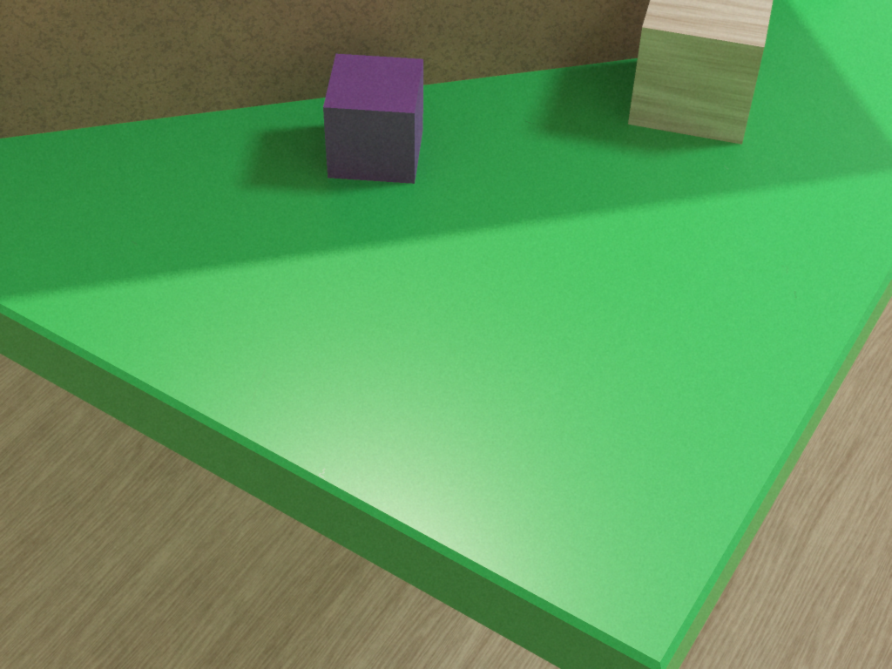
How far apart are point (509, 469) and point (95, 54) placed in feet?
0.752

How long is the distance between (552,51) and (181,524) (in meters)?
0.776

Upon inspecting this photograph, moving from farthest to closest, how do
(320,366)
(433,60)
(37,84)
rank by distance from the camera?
1. (433,60)
2. (37,84)
3. (320,366)

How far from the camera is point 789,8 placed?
584mm

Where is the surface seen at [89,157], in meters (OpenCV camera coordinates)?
(-0.137, -0.068, 0.506)

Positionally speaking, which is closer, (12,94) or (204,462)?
(204,462)

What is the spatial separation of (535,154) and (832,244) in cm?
11.7

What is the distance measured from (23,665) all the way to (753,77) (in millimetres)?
857

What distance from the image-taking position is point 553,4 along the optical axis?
527 mm

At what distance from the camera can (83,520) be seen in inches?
47.48

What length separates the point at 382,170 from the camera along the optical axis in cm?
49.5

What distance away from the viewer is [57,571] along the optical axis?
3.833ft

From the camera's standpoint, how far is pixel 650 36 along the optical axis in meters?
0.494

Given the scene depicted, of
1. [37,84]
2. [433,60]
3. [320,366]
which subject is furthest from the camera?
[433,60]

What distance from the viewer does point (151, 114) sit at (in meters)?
0.521

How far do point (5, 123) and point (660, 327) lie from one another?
0.263 metres

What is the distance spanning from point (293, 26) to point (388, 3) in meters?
0.038

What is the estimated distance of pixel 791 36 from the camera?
22.40 inches

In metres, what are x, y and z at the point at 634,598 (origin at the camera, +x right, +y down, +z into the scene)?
(0.054, 0.075, 0.377)

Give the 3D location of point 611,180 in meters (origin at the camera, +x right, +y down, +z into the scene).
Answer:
(0.063, -0.059, 0.502)

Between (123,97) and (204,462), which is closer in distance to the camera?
(204,462)

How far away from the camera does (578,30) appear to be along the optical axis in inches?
21.20

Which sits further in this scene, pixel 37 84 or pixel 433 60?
pixel 433 60
